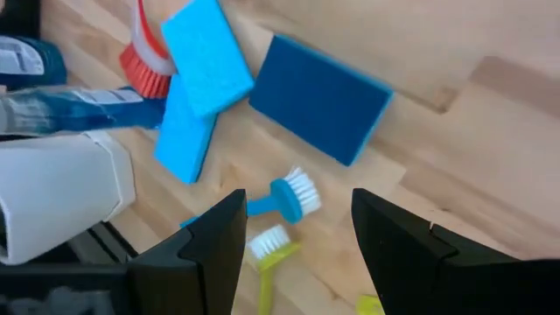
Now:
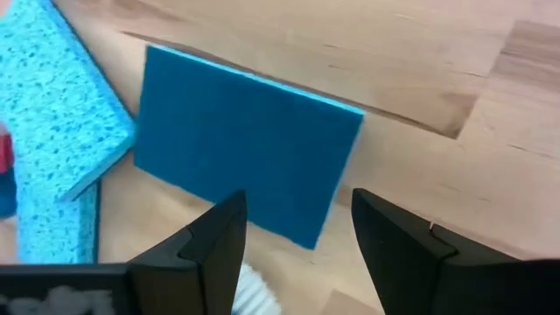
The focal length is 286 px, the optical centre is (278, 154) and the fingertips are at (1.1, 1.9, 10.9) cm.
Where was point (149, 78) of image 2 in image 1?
[270, 55]
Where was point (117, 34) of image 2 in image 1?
[254, 25]
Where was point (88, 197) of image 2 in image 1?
[209, 122]
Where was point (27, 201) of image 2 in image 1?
[172, 119]
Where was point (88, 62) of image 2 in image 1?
[232, 39]
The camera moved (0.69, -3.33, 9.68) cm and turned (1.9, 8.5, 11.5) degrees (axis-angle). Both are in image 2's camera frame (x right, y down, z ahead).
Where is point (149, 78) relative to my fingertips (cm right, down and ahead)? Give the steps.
Same point in image 1: (270, 55)
Lens distortion: small
Without the rotation = (270, 55) rotated by (-1.9, -8.5, -11.5) degrees = (209, 71)
Parallax in x = 209 - 149 = 60 px
Pixels from centre = 209 - 278 = -69 px
Depth = (focal length × move right - pixels from centre × move ahead) / parallax = (286 × 0.69 - (-69) × 9.68) / 60 = (197.34 - (-667.92)) / 60 = 865.26 / 60 = 14.4 cm
Right of the camera = (x - centre x) × depth / focal length = (149 - 278) × 14.4 / 286 = -6.5 cm
Down from the camera = (y - centre y) × depth / focal length = (78 - 154) × 14.4 / 286 = -3.8 cm
From the fingertips = (right, down, depth) - fingertips = (-6.5, -3.8, 14.4) - (1.1, 1.9, 10.9) = (-7.6, -5.7, 3.5) cm
Between the fingers? no
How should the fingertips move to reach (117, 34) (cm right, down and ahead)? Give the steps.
Same point in image 1: (254, 25)
Lens distortion: small
Without the rotation = (254, 25) rotated by (-1.9, -8.5, -11.5) degrees = (186, 44)
Parallax in x = 186 - 117 = 69 px
Pixels from centre = 186 - 278 = -92 px
Depth = (focal length × move right - pixels from centre × move ahead) / parallax = (286 × 0.69 - (-92) × 9.68) / 69 = (197.34 - (-890.56)) / 69 = 1087.9 / 69 = 15.8 cm
Right of the camera = (x - centre x) × depth / focal length = (117 - 278) × 15.8 / 286 = -8.9 cm
Down from the camera = (y - centre y) × depth / focal length = (34 - 154) × 15.8 / 286 = -6.6 cm
From the fingertips = (right, down, depth) - fingertips = (-8.9, -6.6, 15.8) - (1.1, 1.9, 10.9) = (-10.0, -8.5, 4.9) cm
Between the fingers? no
